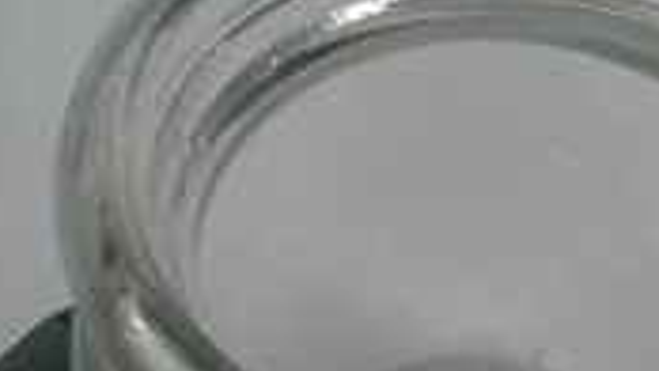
- the surface at <62, 107> range from camera: 21.3 centimeters
- the surface at <32, 9> distance from viewpoint: 24.1 centimeters
- the surface at <17, 183> z distance from camera: 19.7 centimeters
- range the surface at <32, 9> to the surface at <54, 134>: 5.1 centimeters
